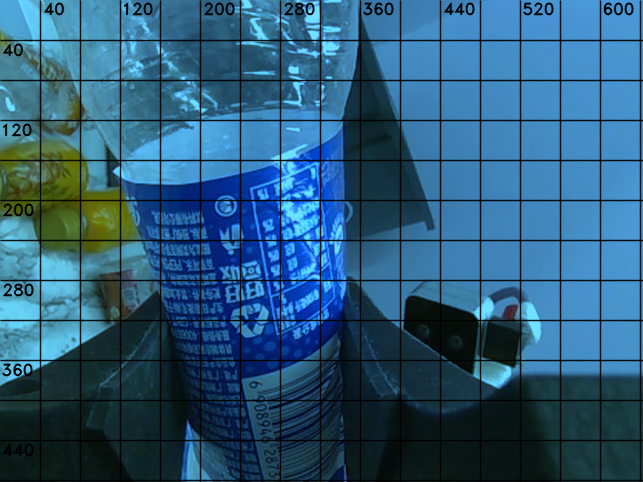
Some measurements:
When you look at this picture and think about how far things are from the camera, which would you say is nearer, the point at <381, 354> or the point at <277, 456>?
the point at <381, 354>
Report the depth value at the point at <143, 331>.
approx. 10.0 centimeters
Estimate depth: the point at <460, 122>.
approx. 87.1 centimeters
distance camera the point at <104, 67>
approx. 9.7 centimeters
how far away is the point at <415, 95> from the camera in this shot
approx. 90.6 centimeters
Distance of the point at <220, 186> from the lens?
approx. 9.2 centimeters
